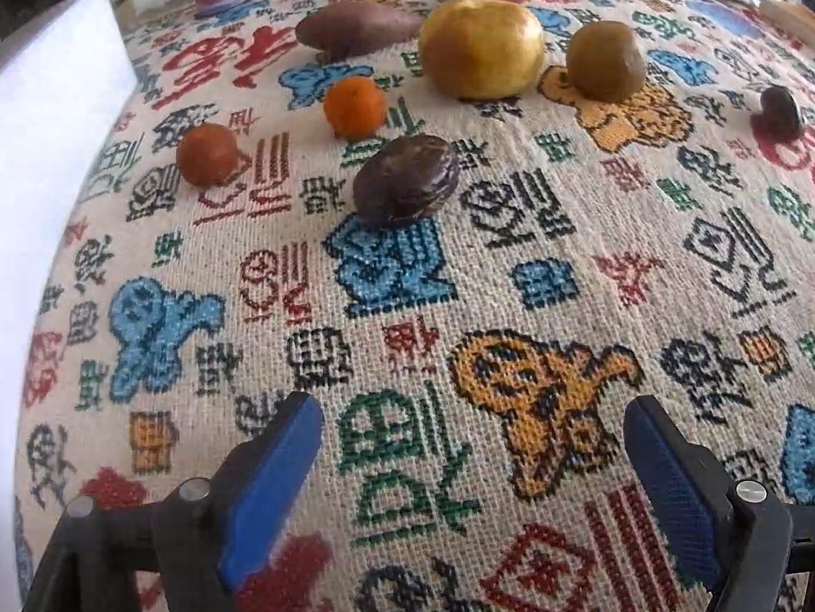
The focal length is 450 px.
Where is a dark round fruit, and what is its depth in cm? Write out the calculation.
Location: (413, 174)
Edges: (355, 202), (455, 157)
Apparent span = √((455 − 355)² + (202 − 157)²) = 110 px
True span ≈ 4.0 cm
Distance from the camera = focal length × true span ÷ apparent span = 450 × 4.0 ÷ 110 = 16.4 cm
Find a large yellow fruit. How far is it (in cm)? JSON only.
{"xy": [481, 47], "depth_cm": 19.1}
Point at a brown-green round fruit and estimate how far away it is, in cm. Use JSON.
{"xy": [605, 54], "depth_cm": 20.9}
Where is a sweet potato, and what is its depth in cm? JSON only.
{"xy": [345, 28], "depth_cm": 23.6}
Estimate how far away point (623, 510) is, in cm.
11.1
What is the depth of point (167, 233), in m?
0.168
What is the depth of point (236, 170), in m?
0.193
